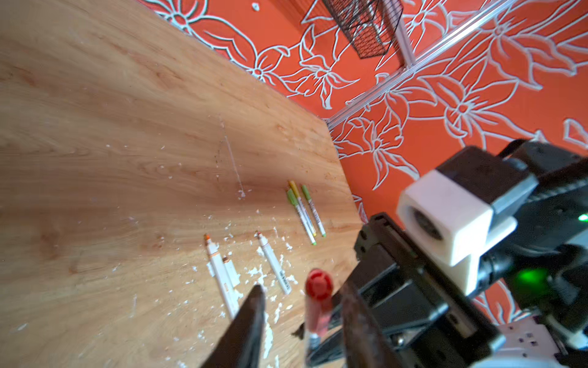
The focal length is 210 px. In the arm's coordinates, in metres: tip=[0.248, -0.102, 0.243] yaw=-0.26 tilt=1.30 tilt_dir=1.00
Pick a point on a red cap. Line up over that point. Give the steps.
Red cap: pixel (321, 286)
Spot straight below the gripper: (131, 335)
Error right in the image ≈ 0.004 m
Error up in the image ≈ 0.002 m
Image right, in the arm's axes = (cos(yaw), sin(yaw)) = (cos(-0.26), sin(-0.26)) = (0.966, -0.257)
Image up, in the arm's axes = (-sin(yaw), cos(yaw)) = (0.257, 0.966)
Move = error right × image right + error up × image up = 0.004 × (0.966, -0.257) + 0.002 × (0.257, 0.966) = (0.004, 0.001) m
Target = tip + move = (0.248, -0.102) + (0.004, 0.001) = (0.252, -0.101) m
Length of the move = √(0.004² + 0.001²) = 0.004 m
Already lined up (within 0.02 m)? 0.004 < 0.02, so yes
